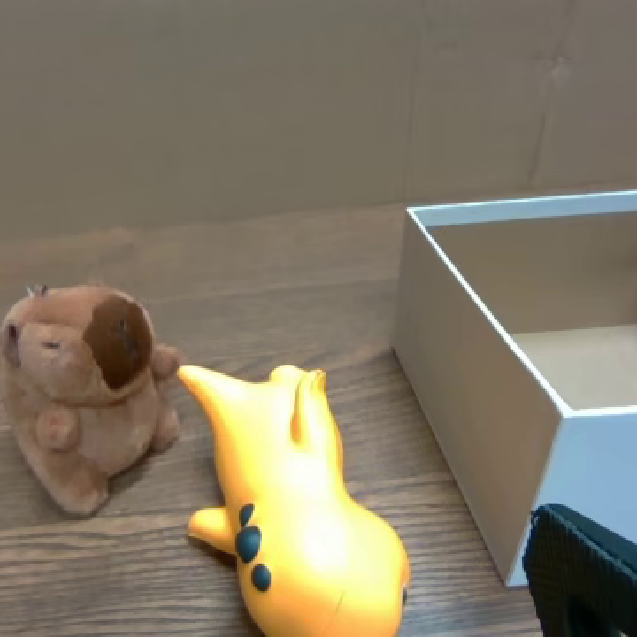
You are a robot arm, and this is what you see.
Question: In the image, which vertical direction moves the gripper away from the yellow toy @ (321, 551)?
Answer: up

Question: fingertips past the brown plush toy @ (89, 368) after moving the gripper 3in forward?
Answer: no

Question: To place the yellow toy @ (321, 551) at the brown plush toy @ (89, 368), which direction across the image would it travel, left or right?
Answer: left

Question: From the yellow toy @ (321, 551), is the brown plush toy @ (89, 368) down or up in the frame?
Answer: up

